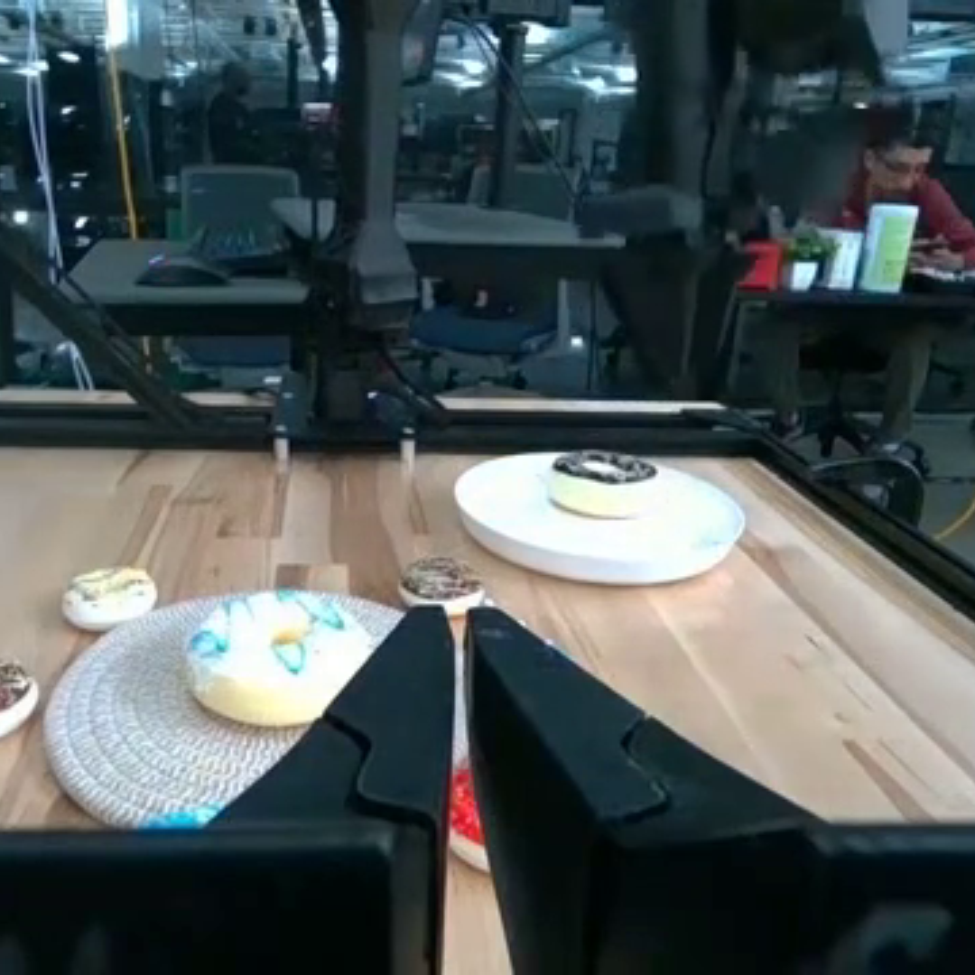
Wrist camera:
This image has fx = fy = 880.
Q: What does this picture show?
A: A black gripper reaches over a wooden table with toy-like donuts on and around a woven round mat and a white plate, with an office-like workspace behind.
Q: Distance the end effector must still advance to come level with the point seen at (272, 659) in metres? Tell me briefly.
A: The point seen at (272, 659): 0.232 m.
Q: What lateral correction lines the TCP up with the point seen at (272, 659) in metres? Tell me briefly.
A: Best guess: 0.058 m to the left.
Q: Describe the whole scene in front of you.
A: Your black gripper fingers point forward over a wooden tabletop, where a donut with white and blue topping sits on a round woven mat and a dark-topped one sits on a white plate. Several smaller donut-like pieces lie around the mat. Beyond the table is a workspace with desks and chairs, and a person in a red top sits at a desk on the right.
